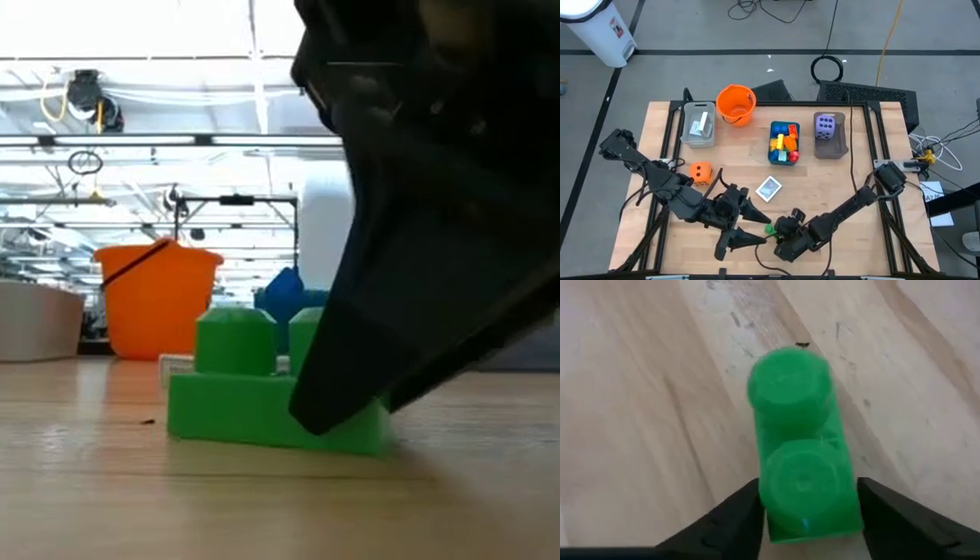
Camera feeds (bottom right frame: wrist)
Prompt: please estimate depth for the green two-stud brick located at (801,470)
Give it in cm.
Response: The depth is 8.1cm.

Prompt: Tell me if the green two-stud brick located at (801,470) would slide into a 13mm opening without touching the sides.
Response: Nope.

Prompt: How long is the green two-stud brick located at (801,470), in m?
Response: Probably 0.059m.

